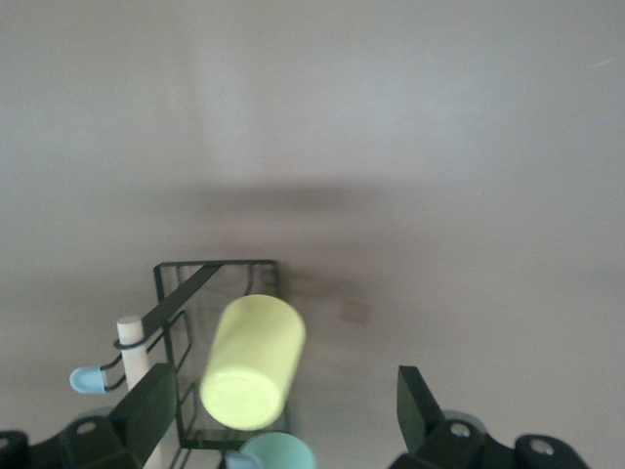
Fingertips to the small yellow tapered plastic cup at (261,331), what's the distance in cm?
Approx. 12.7 centimetres

